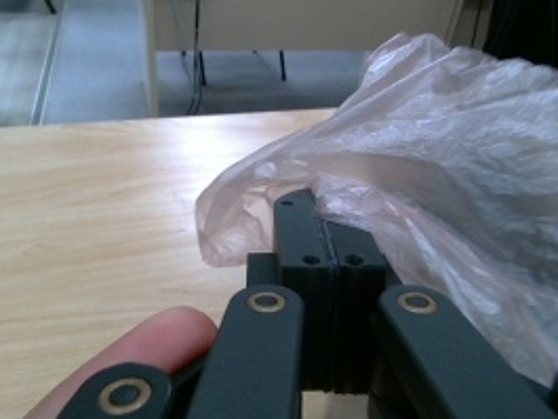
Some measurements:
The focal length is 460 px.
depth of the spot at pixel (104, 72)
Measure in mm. 2112 millimeters.
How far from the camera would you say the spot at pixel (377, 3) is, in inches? 66.1 inches.
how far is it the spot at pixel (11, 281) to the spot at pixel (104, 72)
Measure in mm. 2049 millimeters.
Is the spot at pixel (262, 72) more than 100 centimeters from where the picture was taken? Yes.
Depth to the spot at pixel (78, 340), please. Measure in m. 0.264 meters.
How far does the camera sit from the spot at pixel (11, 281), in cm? 29.2 centimeters.
